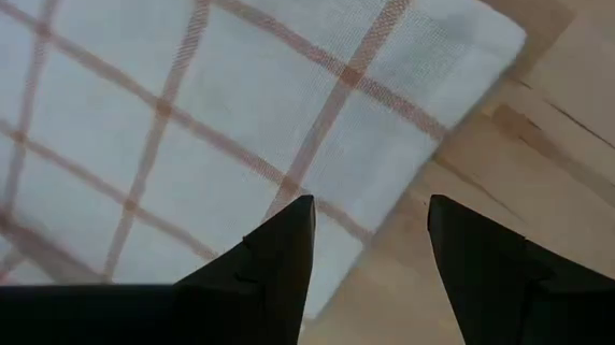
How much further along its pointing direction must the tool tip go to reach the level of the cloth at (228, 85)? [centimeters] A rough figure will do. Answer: Approx. 6 cm.
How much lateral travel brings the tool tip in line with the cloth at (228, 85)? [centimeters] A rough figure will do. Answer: Left by 6 cm.
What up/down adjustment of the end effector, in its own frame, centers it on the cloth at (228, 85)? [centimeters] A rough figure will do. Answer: Up by 3 cm.
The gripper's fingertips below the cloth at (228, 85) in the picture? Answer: Yes.
